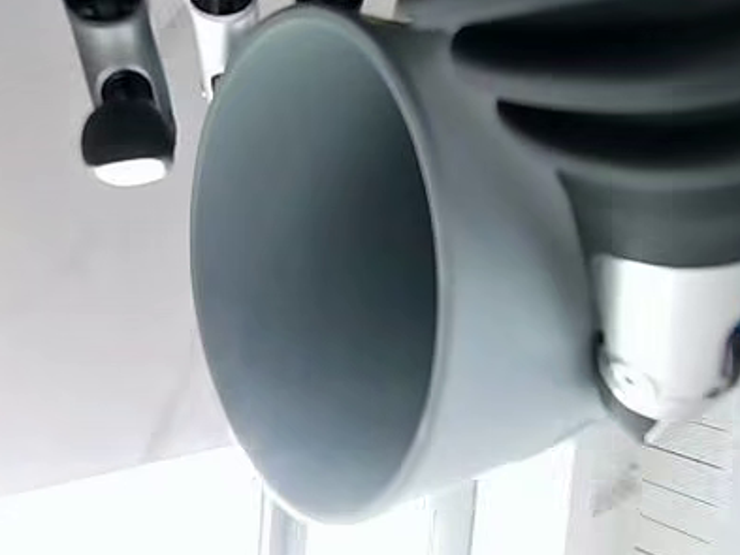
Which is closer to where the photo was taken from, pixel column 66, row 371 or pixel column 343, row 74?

pixel column 343, row 74

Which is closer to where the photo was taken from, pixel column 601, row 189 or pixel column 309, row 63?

pixel column 601, row 189

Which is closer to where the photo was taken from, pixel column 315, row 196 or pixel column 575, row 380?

pixel column 575, row 380

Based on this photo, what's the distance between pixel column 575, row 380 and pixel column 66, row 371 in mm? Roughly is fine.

1163

